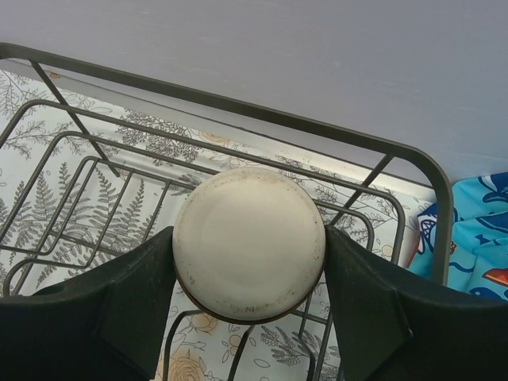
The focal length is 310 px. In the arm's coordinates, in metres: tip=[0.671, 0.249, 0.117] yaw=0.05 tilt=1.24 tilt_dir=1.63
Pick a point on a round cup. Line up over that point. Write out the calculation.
Round cup: at (248, 245)
Spot straight below the gripper: (251, 234)
Error right in the image ~ 0.000 m
Error up in the image ~ -0.012 m
Image right, in the arm's axes = (cos(yaw), sin(yaw)) = (cos(0.05), sin(0.05)) = (0.999, 0.050)
Image up, in the arm's axes = (-sin(yaw), cos(yaw)) = (-0.050, 0.999)
Move = error right * image right + error up * image up = 0.000 * (0.999, 0.050) + (-0.012) * (-0.050, 0.999) = (0.001, -0.012) m
Target = tip + move = (0.671, 0.249) + (0.001, -0.012) = (0.672, 0.237) m
Length of the move = sqrt(0.001**2 + (-0.012)**2) = 0.012 m
Already lined up (within 0.02 m)? 0.012 < 0.02, so yes
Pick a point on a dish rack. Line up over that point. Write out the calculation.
Dish rack: at (238, 108)
Spot straight below the gripper: (251, 234)
Error right in the image ~ -0.006 m
Error up in the image ~ 0.056 m
Image right, in the arm's axes = (cos(yaw), sin(yaw)) = (cos(0.05), sin(0.05)) = (0.999, 0.050)
Image up, in the arm's axes = (-sin(yaw), cos(yaw)) = (-0.050, 0.999)
Move = error right * image right + error up * image up = -0.006 * (0.999, 0.050) + 0.056 * (-0.050, 0.999) = (-0.009, 0.056) m
Target = tip + move = (0.671, 0.249) + (-0.009, 0.056) = (0.662, 0.305) m
Length of the move = sqrt((-0.009)**2 + 0.056**2) = 0.057 m
Already lined up (within 0.02 m)? 0.057 >= 0.02, so no
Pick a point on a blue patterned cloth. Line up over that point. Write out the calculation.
Blue patterned cloth: at (481, 230)
Spot straight below the gripper: (251, 234)
Error right in the image ~ 0.162 m
Error up in the image ~ 0.020 m
Image right, in the arm's axes = (cos(yaw), sin(yaw)) = (cos(0.05), sin(0.05)) = (0.999, 0.050)
Image up, in the arm's axes = (-sin(yaw), cos(yaw)) = (-0.050, 0.999)
Move = error right * image right + error up * image up = 0.162 * (0.999, 0.050) + 0.020 * (-0.050, 0.999) = (0.161, 0.028) m
Target = tip + move = (0.671, 0.249) + (0.161, 0.028) = (0.832, 0.277) m
Length of the move = sqrt(0.161**2 + 0.028**2) = 0.163 m
Already lined up (within 0.02 m)? 0.163 >= 0.02, so no
